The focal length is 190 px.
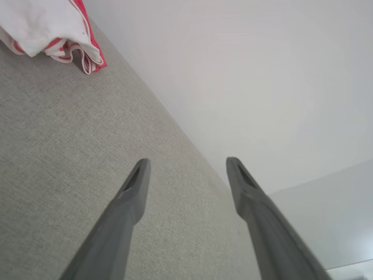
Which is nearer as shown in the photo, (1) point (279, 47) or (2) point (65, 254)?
(2) point (65, 254)

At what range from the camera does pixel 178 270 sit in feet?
0.767

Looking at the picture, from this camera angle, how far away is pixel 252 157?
2.313 feet

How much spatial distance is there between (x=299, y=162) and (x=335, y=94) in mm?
271

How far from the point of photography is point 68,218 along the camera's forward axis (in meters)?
0.163

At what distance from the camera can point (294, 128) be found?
0.606m

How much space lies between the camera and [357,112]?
54.9 centimetres

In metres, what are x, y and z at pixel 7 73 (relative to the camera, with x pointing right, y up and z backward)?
(-0.165, 0.061, -0.170)

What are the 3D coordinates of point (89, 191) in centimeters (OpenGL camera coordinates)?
(-9.4, -4.9, -18.6)

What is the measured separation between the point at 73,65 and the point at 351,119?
0.732 m

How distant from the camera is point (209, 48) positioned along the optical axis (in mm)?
484

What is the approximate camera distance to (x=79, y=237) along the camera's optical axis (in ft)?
0.539

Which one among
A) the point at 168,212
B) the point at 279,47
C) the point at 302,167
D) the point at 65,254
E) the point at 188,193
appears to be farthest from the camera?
the point at 302,167

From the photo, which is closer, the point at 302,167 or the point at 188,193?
the point at 188,193

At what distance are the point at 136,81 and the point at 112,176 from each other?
206mm

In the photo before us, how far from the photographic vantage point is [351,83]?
497 mm

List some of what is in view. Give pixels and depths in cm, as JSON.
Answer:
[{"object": "shirt", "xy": [39, 26], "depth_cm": 14.6}]

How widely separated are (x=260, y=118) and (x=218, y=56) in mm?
239
